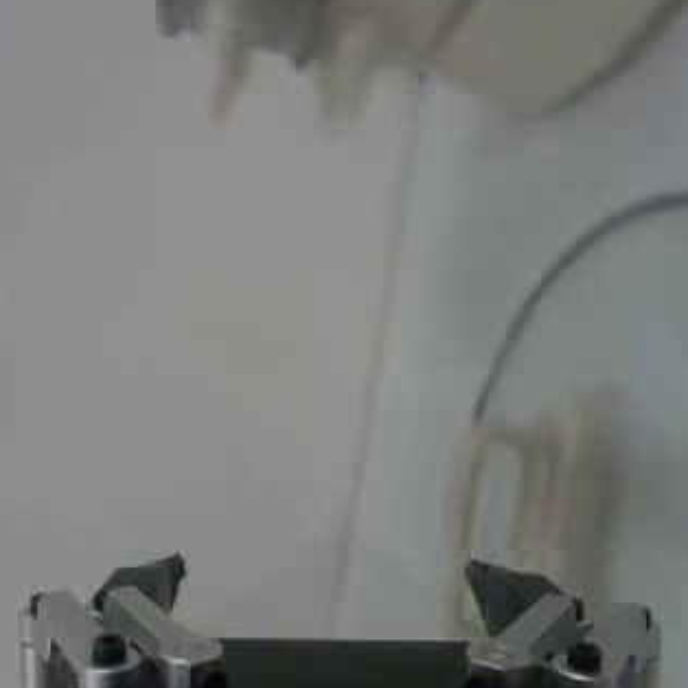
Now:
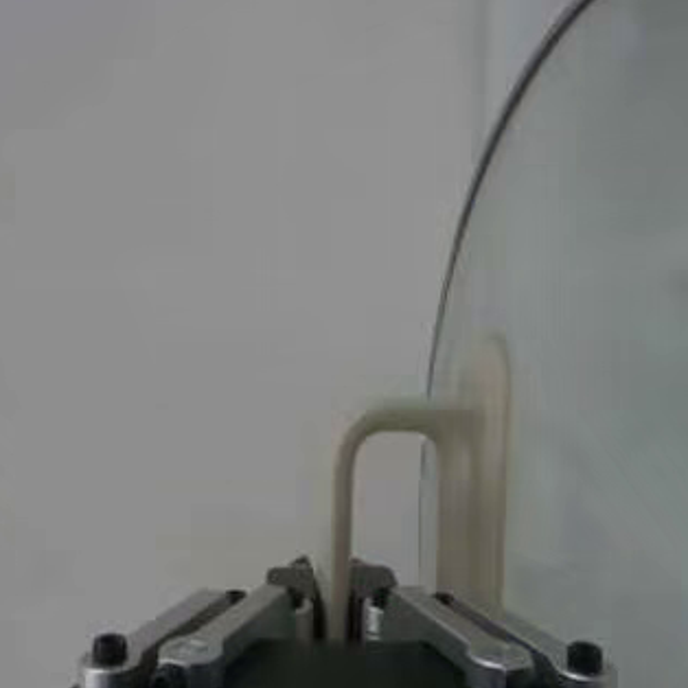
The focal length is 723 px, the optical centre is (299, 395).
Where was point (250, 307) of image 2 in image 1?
[164, 364]
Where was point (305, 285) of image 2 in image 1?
[215, 353]
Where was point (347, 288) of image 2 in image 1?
[250, 361]
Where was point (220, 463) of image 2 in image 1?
[113, 495]
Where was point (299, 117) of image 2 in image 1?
[233, 211]
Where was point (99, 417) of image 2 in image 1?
[10, 437]
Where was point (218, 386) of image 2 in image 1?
[123, 427]
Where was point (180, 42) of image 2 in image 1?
[143, 130]
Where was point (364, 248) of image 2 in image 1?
[271, 330]
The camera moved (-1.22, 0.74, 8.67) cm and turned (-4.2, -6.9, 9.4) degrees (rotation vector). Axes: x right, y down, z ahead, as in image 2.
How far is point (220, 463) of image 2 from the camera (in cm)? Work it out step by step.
In image 1: (113, 495)
Lens distortion: small
With the camera's turn undone = (113, 495) rotated by (4.2, 6.9, -9.4) degrees = (218, 461)
Disparity in x = 218 - 220 = -2 px, too small to triangulate
Estimated depth ≈ 59.0 cm
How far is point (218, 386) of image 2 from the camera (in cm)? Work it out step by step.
In image 1: (123, 427)
Lens distortion: small
With the camera's turn undone = (123, 427) rotated by (4.2, 6.9, -9.4) degrees = (216, 395)
Disparity in y = 395 - 386 = 9 px, too small to triangulate
Estimated depth ≈ 58.2 cm
